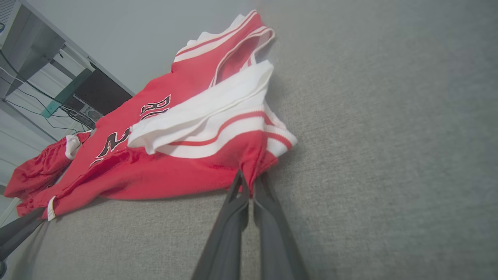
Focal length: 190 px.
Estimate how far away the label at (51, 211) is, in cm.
27.6
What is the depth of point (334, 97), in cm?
11.3
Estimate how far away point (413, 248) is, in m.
0.068
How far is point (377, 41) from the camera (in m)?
0.118
